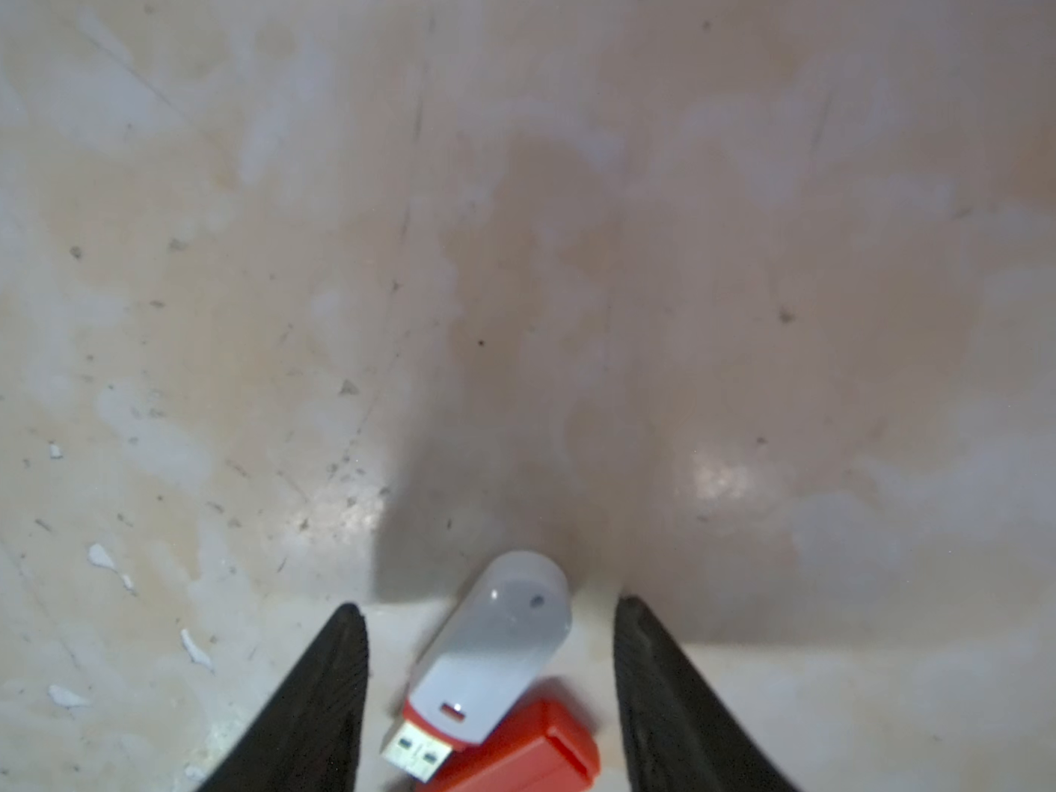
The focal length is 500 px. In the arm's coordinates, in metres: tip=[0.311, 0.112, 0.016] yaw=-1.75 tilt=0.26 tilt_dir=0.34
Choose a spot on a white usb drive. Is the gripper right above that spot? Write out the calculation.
White usb drive: pixel (505, 651)
Going straight down, the gripper lands at: (495, 613)
Error right in the picture ≈ 0.002 m
Error up in the picture ≈ -0.008 m
Picture right, in the arm's axes = (cos(yaw), sin(yaw)) = (cos(-1.75), sin(-1.75)) = (-0.178, -0.984)
Picture up, in the arm's axes = (-sin(yaw), cos(yaw)) = (0.984, -0.178)
Move = error right × picture right + error up × picture up = 0.002 × (-0.178, -0.984) + (-0.008) × (0.984, -0.178) = (-0.008, -0.001) m
Goal = tip + move = (0.311, 0.112) + (-0.008, -0.001) = (0.303, 0.111) m
Length of the move = √((-0.008)² + (-0.001)²) = 0.008 m
Lined up (within 0.02 m)? 0.008 < 0.02, so yes
